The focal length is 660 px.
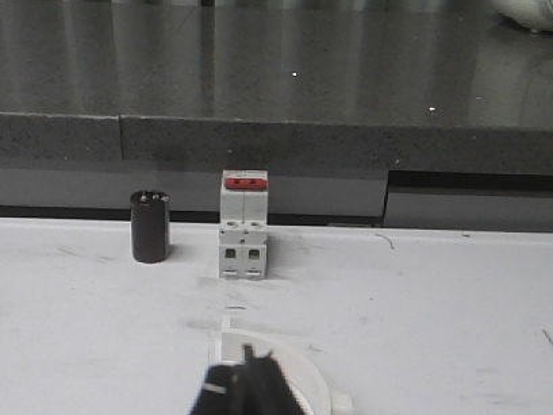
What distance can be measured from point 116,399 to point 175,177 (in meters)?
0.243

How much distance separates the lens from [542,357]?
0.435 m

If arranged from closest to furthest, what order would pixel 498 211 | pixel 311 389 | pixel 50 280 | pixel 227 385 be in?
pixel 227 385 < pixel 311 389 < pixel 50 280 < pixel 498 211

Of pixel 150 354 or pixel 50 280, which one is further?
pixel 50 280

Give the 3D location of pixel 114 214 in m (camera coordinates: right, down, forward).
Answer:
(-0.145, 0.006, 0.589)

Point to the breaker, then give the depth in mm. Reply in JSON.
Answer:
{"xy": [245, 223], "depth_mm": 492}

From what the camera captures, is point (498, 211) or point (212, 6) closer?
point (498, 211)

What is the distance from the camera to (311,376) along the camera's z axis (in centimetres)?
37.3

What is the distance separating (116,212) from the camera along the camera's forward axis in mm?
588

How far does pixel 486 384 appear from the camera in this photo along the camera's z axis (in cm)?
40.6

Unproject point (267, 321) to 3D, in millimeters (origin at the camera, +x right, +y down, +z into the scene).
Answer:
(-6, 78, 455)

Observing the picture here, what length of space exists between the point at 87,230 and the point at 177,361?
0.197 metres

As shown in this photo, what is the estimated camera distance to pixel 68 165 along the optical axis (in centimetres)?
56.6

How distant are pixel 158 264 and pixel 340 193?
17.5 cm

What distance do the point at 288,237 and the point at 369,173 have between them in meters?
0.089

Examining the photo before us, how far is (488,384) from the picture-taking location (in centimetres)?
40.6

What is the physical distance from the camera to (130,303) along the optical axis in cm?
46.4

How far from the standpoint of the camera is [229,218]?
49.6 cm
